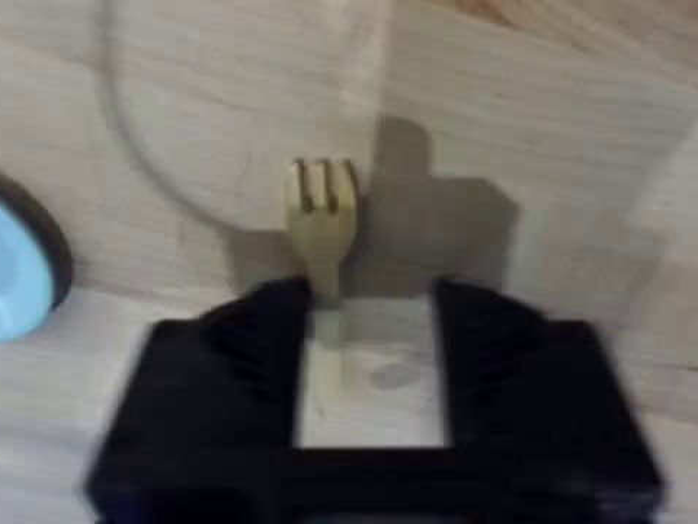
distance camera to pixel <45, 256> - 19.1 cm.
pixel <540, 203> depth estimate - 18.1 cm.
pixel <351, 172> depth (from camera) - 17.5 cm.
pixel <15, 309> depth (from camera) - 20.7 cm.
